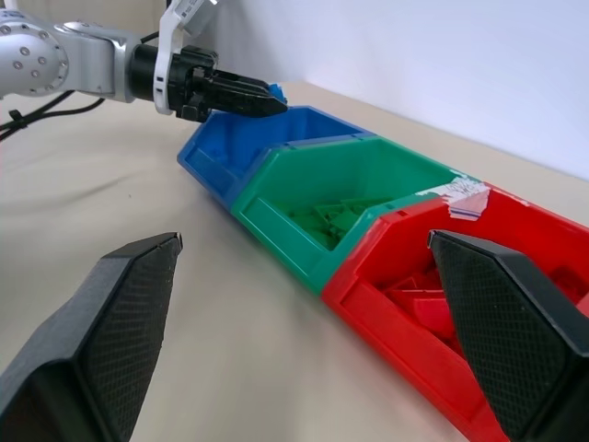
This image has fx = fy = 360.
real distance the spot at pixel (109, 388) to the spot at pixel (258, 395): 151 mm.
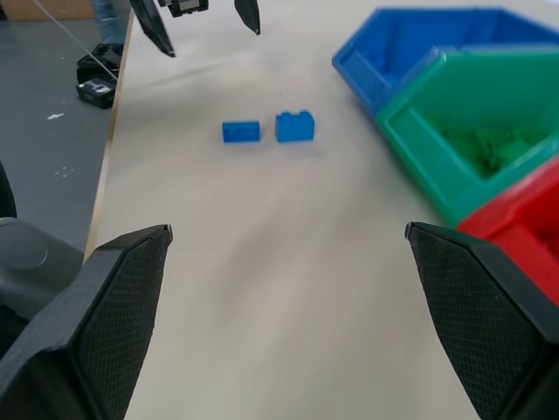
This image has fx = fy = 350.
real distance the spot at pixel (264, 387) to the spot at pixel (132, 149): 211 mm.
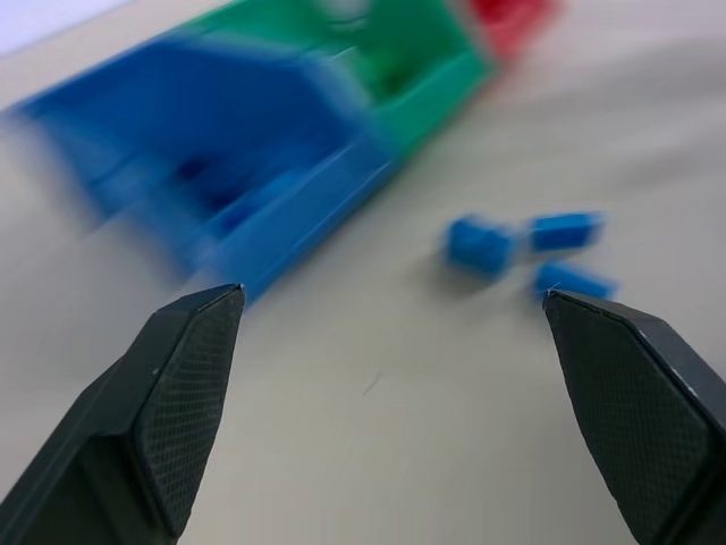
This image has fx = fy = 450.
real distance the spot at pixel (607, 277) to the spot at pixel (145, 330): 207 mm.
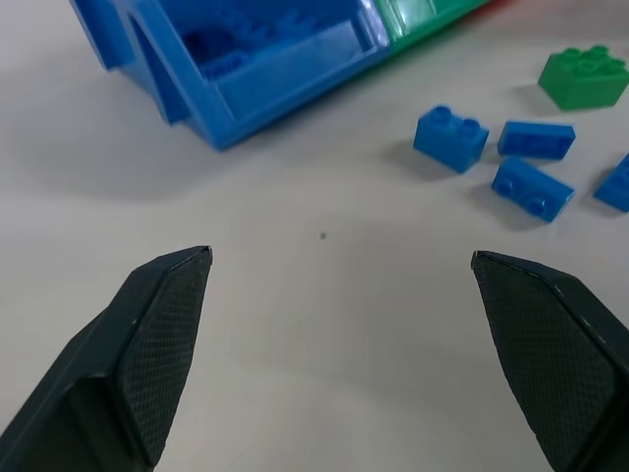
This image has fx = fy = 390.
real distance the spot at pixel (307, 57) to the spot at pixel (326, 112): 31 mm.
